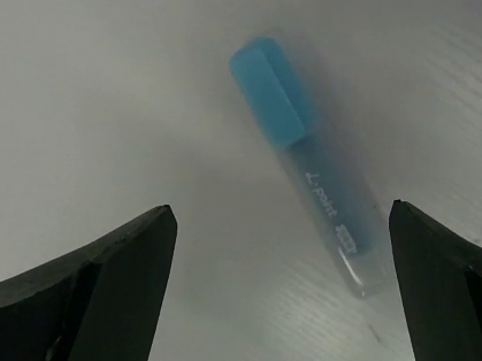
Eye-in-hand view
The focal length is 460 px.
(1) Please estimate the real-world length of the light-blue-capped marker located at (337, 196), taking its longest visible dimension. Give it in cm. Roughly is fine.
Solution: Around 12 centimetres
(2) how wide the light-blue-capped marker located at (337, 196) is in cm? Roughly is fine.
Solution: Around 2 centimetres
